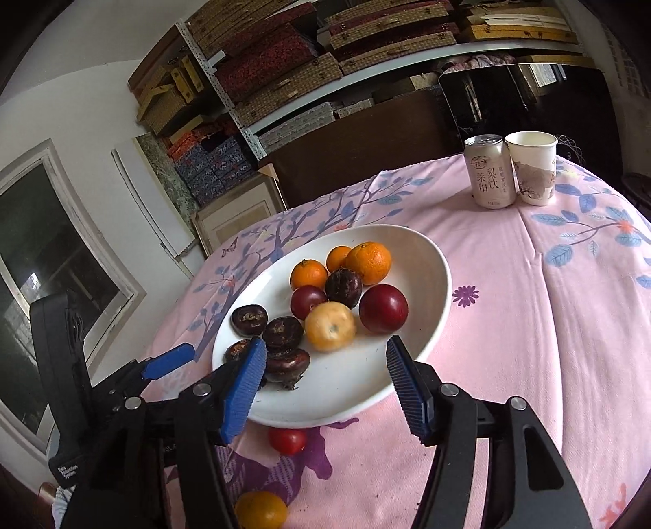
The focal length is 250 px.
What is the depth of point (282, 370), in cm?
18.8
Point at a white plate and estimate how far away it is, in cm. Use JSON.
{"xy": [346, 381], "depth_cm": 18.9}
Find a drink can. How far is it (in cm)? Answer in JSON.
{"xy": [487, 155], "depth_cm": 22.8}
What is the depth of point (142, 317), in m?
1.054
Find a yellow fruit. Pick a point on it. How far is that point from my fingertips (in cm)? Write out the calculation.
Where the fingertips would meet: pixel (329, 346), depth ≈ 12.9 cm
Yellow fruit: pixel (330, 329), depth ≈ 21.1 cm
Ahead = object depth - fingertip depth = 21.1 - 12.9 = 8.2 cm
Right of the fingertips ≈ 0.2 cm
Down from the fingertips ≈ 0.8 cm
Straight-line distance = √(ahead² + right² + down²) = √(8.2² + 0.2² + 0.8²) = 8.2 cm
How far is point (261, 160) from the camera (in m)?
1.144
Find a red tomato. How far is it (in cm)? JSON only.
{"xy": [288, 441], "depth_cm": 15.4}
